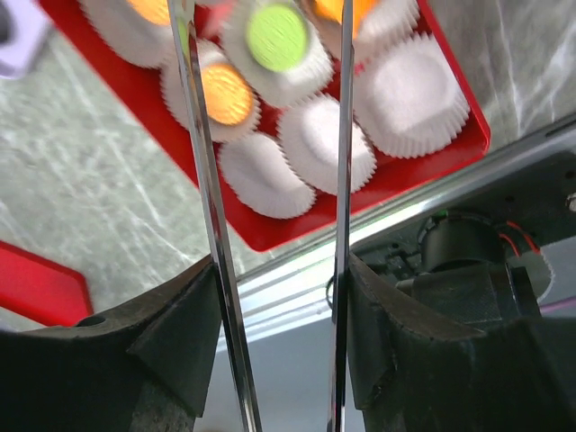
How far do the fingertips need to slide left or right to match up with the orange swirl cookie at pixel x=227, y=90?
For the fingers to line up with the orange swirl cookie at pixel x=227, y=90, the hand should shift 50 millimeters to the left.

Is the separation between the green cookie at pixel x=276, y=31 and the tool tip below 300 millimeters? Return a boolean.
True

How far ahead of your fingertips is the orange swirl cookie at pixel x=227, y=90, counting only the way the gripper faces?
Depth-wise, along the approach, the orange swirl cookie at pixel x=227, y=90 lies in front of the fingers by 173 millimeters.

